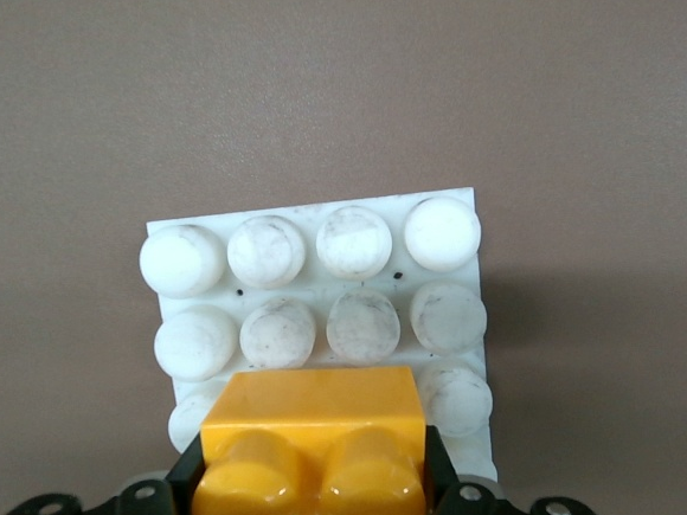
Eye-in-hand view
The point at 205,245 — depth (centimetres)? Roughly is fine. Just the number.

17

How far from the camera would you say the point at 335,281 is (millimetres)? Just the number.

180

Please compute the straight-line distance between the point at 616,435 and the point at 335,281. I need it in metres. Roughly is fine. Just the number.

0.14

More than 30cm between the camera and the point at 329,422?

No

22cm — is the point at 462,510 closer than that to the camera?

Yes

